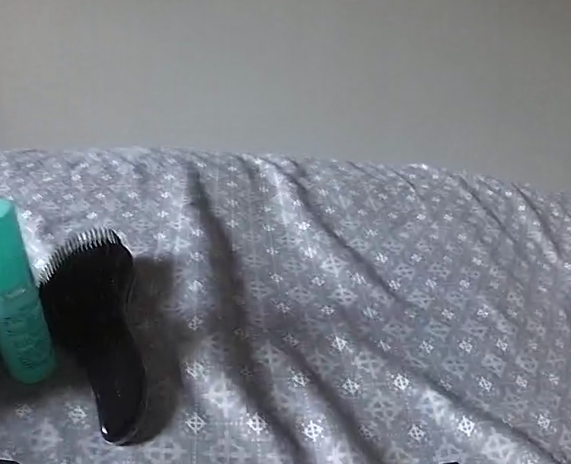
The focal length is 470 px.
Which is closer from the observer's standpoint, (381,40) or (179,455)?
(179,455)

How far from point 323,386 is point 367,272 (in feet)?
0.46

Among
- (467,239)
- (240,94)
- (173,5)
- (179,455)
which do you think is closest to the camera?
(179,455)

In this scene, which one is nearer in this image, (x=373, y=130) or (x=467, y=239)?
(x=467, y=239)

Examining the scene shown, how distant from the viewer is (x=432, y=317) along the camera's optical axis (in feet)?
1.20

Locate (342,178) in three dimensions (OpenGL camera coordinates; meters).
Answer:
(0.069, 0.066, -0.562)

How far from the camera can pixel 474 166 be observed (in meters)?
1.28

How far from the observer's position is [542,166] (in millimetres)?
1305

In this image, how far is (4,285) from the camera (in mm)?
217

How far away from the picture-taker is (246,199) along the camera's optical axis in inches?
19.39

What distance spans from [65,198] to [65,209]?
2.2cm

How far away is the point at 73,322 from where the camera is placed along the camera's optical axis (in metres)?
0.27

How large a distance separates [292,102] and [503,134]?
24.48 inches

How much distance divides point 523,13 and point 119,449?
54.03 inches

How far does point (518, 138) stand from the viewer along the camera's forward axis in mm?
1255

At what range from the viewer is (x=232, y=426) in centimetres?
24.2

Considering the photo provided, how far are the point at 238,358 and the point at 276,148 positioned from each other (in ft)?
3.10

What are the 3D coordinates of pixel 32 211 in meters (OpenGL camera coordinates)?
(-0.253, 0.030, -0.423)

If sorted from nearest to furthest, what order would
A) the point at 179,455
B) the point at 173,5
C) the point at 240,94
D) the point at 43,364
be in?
the point at 179,455, the point at 43,364, the point at 173,5, the point at 240,94

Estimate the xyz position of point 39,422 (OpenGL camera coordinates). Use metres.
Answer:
(-0.139, -0.104, -0.221)

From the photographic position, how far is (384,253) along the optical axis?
0.44 m

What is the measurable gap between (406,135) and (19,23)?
40.21 inches

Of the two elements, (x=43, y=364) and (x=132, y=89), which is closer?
(x=43, y=364)
